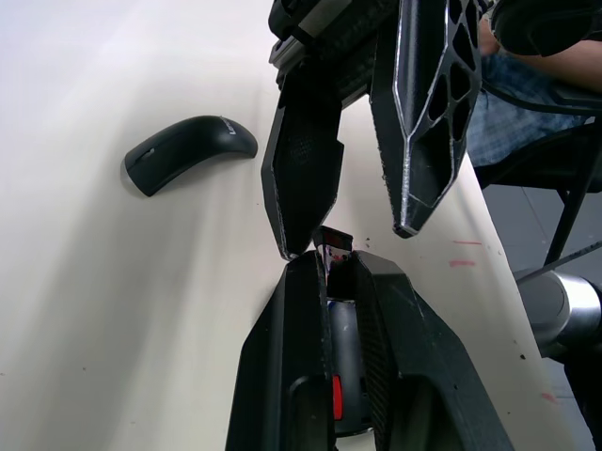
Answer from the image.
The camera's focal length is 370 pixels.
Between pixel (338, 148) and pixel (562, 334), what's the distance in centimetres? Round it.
35 centimetres
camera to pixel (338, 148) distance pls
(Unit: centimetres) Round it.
14 centimetres
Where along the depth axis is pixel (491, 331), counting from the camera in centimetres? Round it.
24 centimetres
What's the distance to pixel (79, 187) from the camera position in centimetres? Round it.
30 centimetres
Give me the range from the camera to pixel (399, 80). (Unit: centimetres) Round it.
8 centimetres
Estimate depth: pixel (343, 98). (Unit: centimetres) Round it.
14 centimetres
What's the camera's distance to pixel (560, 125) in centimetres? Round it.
82 centimetres
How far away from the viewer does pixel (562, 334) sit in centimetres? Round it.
35 centimetres
